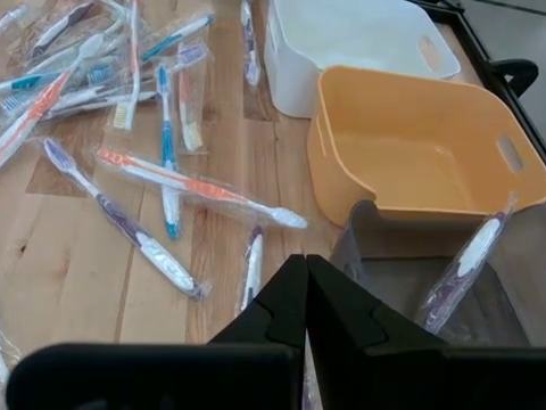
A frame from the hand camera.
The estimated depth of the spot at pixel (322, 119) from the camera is 31.2 centimetres.
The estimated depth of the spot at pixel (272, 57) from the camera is 40.9 centimetres.
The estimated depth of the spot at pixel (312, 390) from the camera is 25.6 centimetres.
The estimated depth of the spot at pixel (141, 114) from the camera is 36.3 centimetres.
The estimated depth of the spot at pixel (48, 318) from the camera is 24.5 centimetres.
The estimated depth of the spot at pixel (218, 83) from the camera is 41.4 centimetres.
